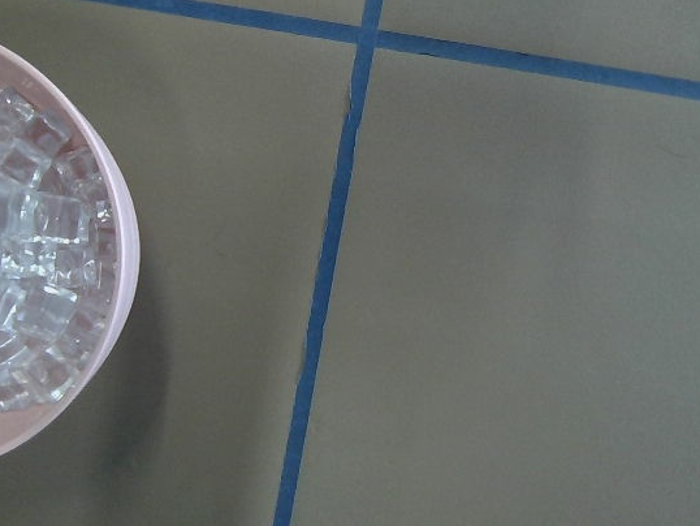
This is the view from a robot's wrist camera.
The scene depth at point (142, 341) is 35.7 centimeters.
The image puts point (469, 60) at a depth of 34.8 centimeters.
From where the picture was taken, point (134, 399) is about 35.8 centimeters away.
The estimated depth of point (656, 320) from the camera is 35.1 centimeters.
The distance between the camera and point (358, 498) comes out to 35.8 centimeters.
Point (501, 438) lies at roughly 35.5 centimeters from the camera.
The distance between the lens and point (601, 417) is 35.3 centimeters.
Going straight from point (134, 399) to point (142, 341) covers 3.5 centimeters.
